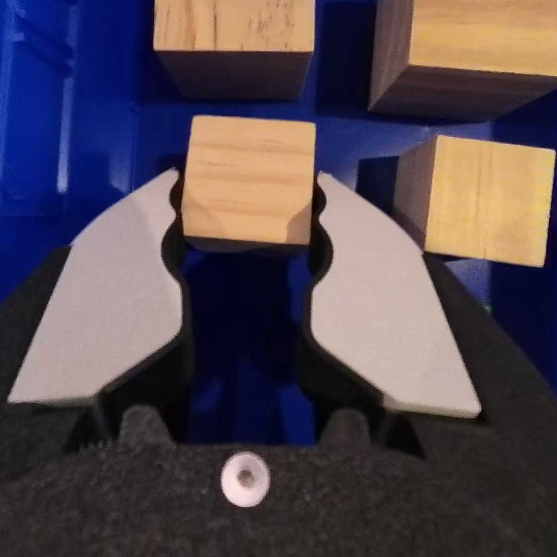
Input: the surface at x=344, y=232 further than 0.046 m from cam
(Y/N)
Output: Y
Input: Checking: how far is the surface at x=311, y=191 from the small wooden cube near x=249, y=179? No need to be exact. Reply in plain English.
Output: The straight-line distance between the surface at x=311, y=191 and the small wooden cube near x=249, y=179 is 0.02 m.
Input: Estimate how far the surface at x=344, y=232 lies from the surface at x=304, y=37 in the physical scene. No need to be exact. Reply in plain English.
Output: Taking depth into account, the surface at x=304, y=37 and the surface at x=344, y=232 are 0.06 m apart.
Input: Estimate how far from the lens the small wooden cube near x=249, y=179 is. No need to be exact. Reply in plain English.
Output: Seen from the camera, the small wooden cube near x=249, y=179 lies at a depth of 0.11 m.
